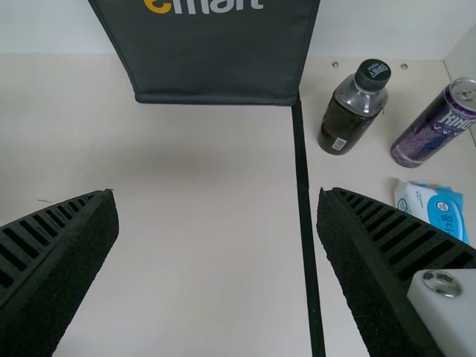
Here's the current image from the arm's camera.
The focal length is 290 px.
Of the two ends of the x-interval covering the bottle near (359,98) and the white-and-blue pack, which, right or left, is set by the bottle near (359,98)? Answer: left
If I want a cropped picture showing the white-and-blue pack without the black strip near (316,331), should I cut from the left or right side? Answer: left
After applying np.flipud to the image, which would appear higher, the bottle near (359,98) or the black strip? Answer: the black strip
